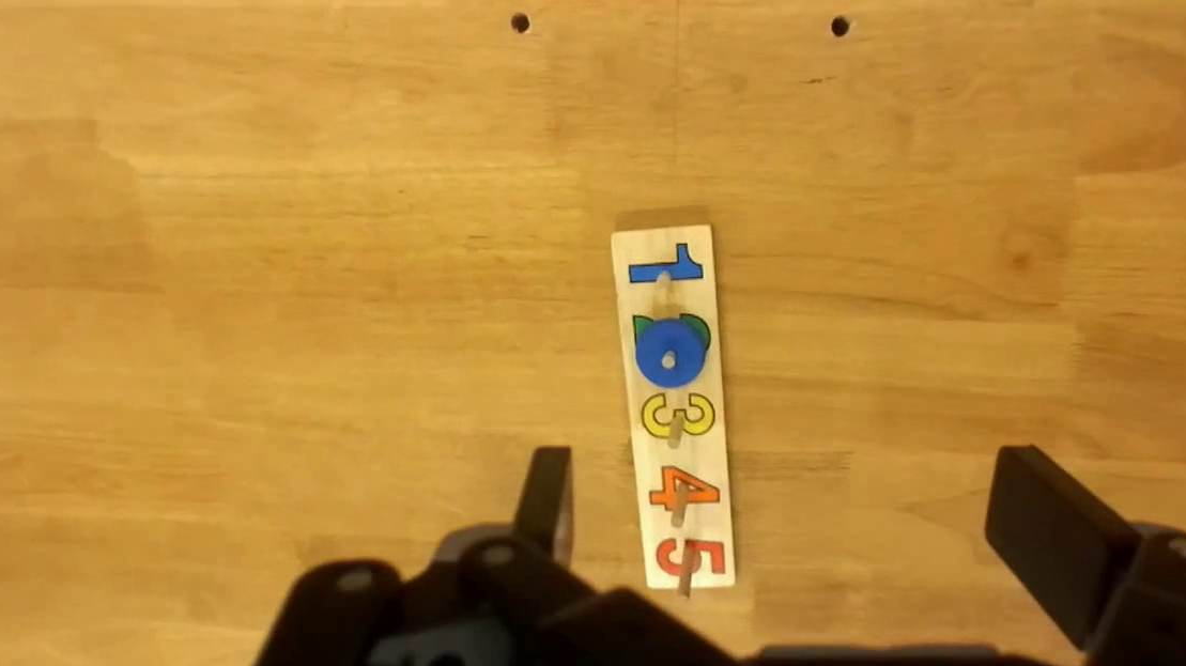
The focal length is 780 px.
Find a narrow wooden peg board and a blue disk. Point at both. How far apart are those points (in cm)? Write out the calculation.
Narrow wooden peg board: pixel (661, 258), depth ≈ 42.1 cm
Blue disk: pixel (666, 338), depth ≈ 42.6 cm
Gap across the image ≈ 4.3 cm
Depth gap = 42.6 − 42.1 = 0.5 cm
Straight-line distance = √(gap across the image² + depth gap²) = √(4.3² + 0.5²) = 4.3 cm
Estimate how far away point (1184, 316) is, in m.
0.404
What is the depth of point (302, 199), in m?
0.443
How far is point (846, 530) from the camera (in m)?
0.466
